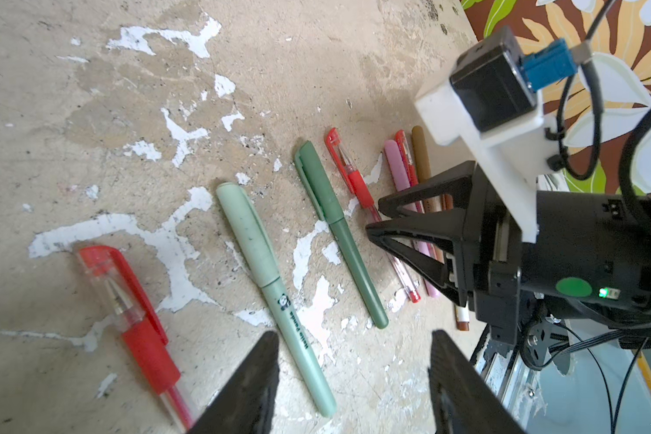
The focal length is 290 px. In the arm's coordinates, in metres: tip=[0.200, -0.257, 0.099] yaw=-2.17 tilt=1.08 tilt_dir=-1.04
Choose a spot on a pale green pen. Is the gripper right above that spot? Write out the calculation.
Pale green pen: at (296, 332)
Spot straight below the gripper: (246, 346)
Offset right in the image ≈ 0.024 m
Offset up in the image ≈ 0.006 m
Image right, in the arm's axes = (cos(yaw), sin(yaw)) = (cos(-2.17), sin(-2.17)) = (-0.564, -0.826)
Image up, in the arm's axes = (-sin(yaw), cos(yaw)) = (0.826, -0.564)
Move = offset right * image right + offset up * image up = 0.024 * (-0.564, -0.826) + 0.006 * (0.826, -0.564) = (-0.009, -0.023) m
Target = tip + move = (0.200, -0.257) + (-0.009, -0.023) = (0.191, -0.280) m
Distance to move = sqrt((-0.009)^2 + (-0.023)^2) = 0.025 m
Lined up (within 0.02 m)? 0.025 >= 0.02, so no
